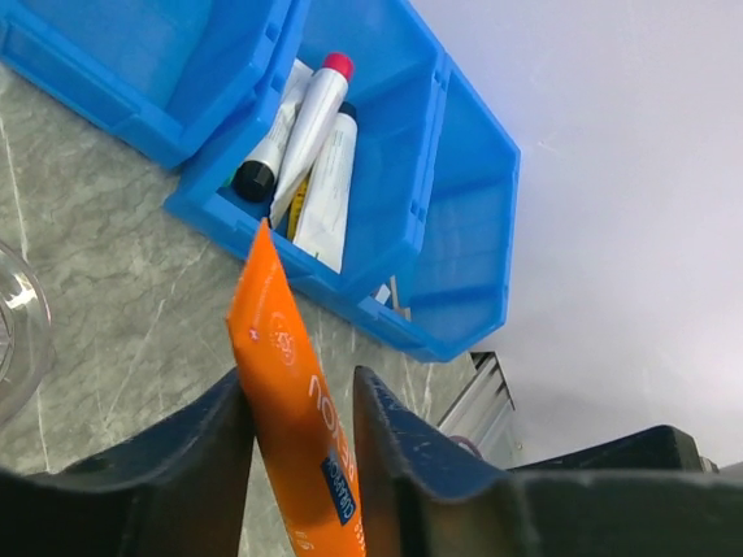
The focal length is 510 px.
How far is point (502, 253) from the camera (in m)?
0.495
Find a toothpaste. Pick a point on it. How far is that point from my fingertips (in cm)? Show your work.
Where the fingertips would meet: pixel (305, 375), depth ≈ 14.9 cm
Toothpaste: pixel (295, 442), depth ≈ 13.6 cm
Ahead = object depth - fingertip depth = 13.6 - 14.9 = -1.3 cm
Right of the fingertips ≈ -0.2 cm
Down from the fingertips ≈ 1.6 cm
Distance = √(ahead² + right² + down²) = √((-1.3)² + (-0.2)² + 1.6²) = 2.1 cm
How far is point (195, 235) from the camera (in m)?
0.378
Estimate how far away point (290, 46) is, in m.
0.310
